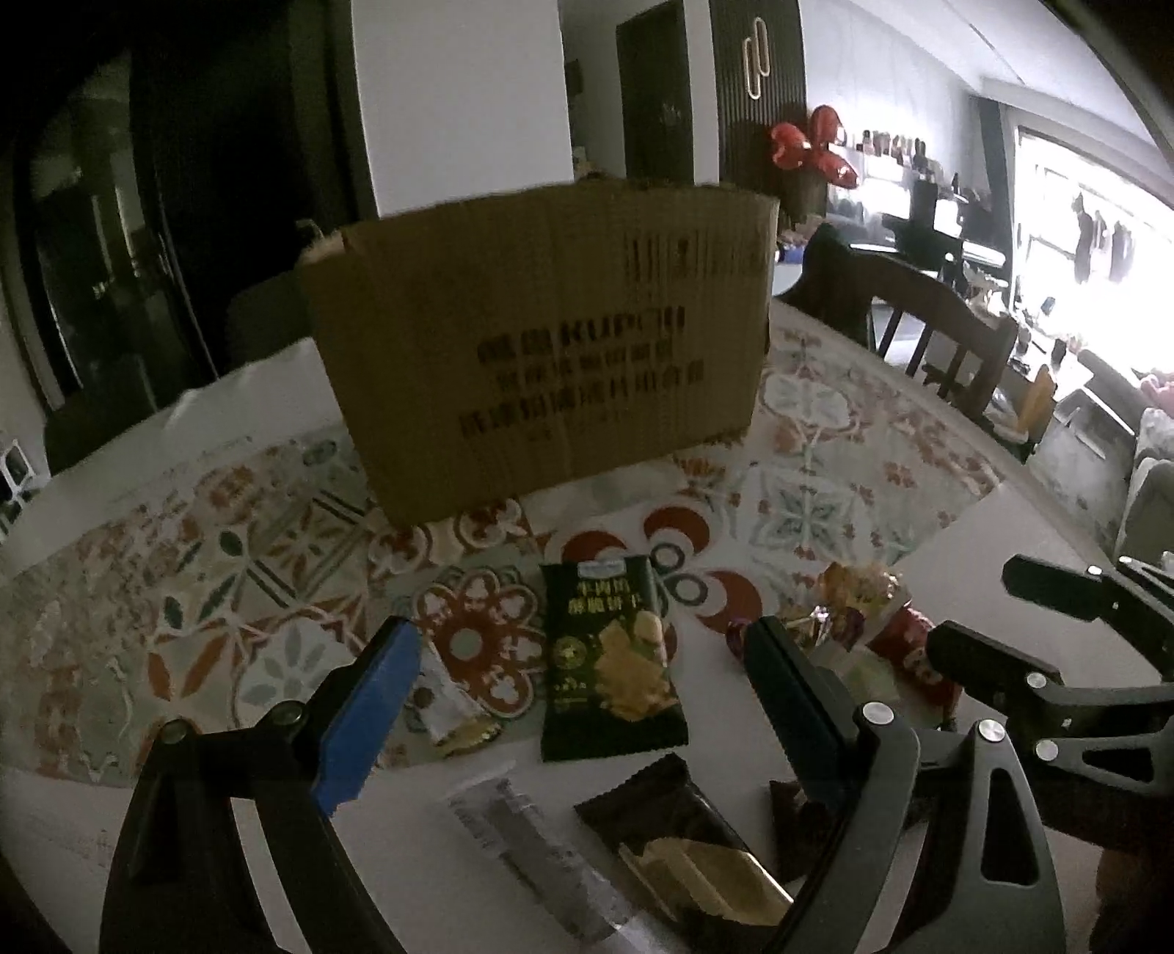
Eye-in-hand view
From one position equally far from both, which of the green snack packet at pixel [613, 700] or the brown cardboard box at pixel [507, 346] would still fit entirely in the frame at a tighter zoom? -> the green snack packet
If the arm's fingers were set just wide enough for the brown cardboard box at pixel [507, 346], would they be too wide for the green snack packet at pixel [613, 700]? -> yes
